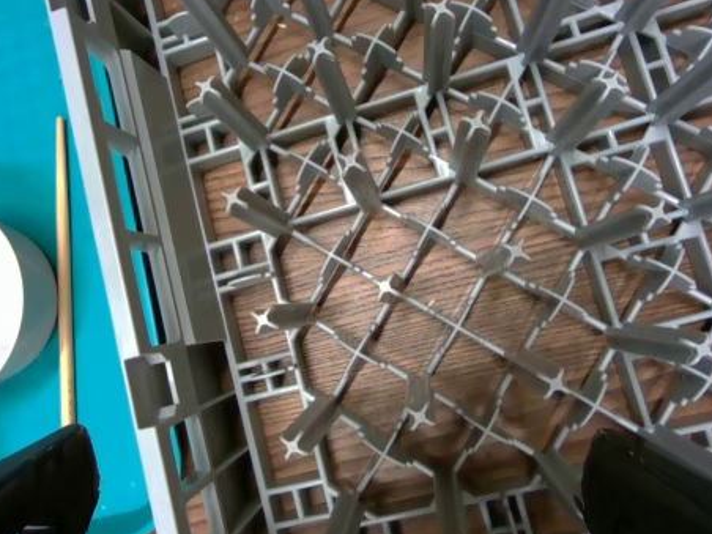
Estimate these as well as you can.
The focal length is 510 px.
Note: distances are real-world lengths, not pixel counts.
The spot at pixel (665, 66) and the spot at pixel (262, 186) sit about 8.8 in from each other.
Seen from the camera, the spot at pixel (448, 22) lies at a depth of 8.3 in.
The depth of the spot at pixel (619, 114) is 11.0 in.
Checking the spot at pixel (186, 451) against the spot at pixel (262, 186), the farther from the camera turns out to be the spot at pixel (262, 186).
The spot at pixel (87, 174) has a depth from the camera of 8.5 in.
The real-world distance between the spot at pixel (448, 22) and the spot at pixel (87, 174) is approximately 6.5 in.
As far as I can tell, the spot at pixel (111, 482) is 12.1 in from the camera.
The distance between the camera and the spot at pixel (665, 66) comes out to 10.6 in.
